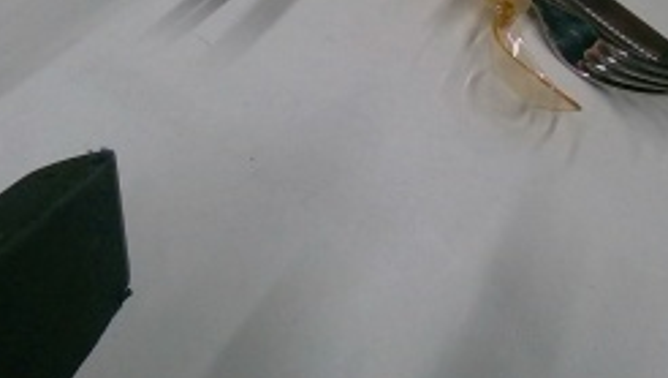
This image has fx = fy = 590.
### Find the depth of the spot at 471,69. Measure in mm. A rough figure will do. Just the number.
177

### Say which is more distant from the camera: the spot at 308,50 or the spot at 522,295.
spot at 308,50

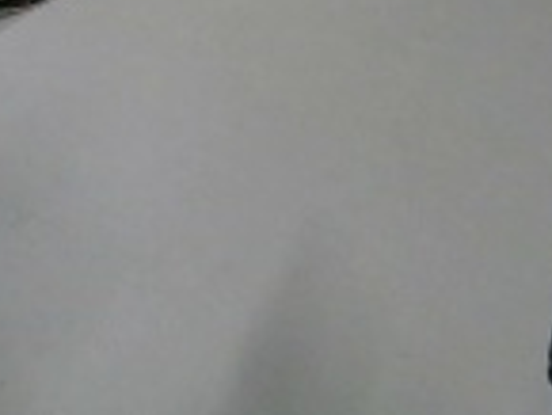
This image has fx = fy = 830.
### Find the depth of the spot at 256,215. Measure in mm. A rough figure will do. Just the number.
161

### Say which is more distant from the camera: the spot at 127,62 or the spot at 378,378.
spot at 127,62

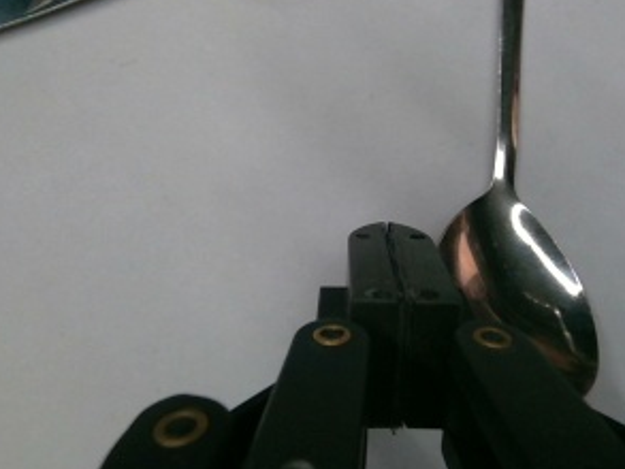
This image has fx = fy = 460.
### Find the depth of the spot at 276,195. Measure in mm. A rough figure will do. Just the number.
120

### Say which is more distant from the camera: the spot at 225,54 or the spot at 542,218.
spot at 225,54

